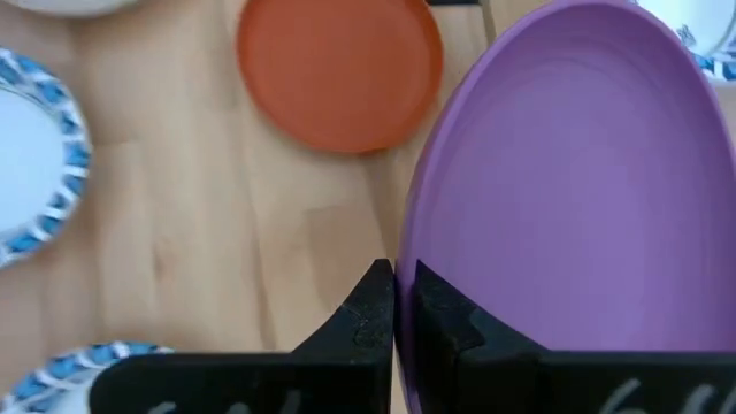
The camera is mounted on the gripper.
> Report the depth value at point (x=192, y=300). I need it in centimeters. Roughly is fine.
34cm.
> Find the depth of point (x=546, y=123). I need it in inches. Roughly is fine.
6in.
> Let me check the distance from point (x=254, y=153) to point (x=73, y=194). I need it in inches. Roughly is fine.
6in.
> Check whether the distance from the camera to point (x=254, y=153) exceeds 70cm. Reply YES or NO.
NO.
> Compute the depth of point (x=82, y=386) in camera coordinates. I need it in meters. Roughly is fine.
0.30m.
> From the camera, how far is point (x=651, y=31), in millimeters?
149mm.
